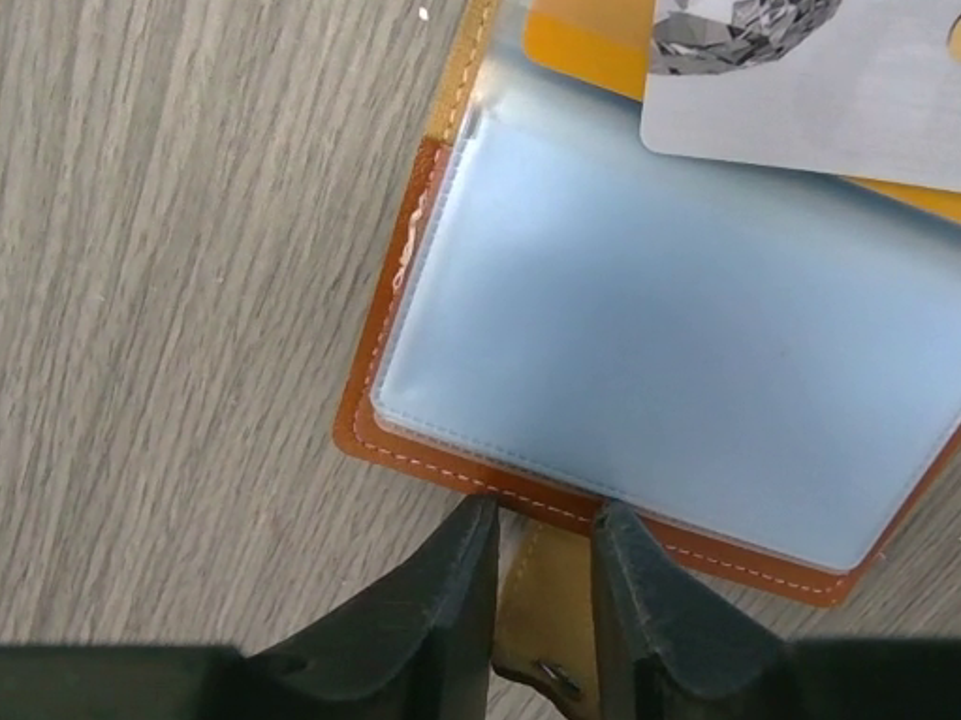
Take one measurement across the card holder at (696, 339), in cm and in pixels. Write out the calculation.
Real span ≈ 10.0 cm
Edges: (407, 192), (924, 485)
Span in pixels = √((924 - 407)² + (485 - 192)²) = 594 px
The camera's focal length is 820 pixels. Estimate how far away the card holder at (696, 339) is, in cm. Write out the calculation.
Distance = focal length · real span / span in pixels = 820 · 10.0 / 594 = 13.8 cm
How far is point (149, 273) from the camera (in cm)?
13.8
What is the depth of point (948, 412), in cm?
13.4
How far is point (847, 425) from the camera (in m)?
0.135
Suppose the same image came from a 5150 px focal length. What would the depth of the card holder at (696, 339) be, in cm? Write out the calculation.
Distance = focal length · real span / span in pixels = 5150 · 10.0 / 594 = 86.7 cm
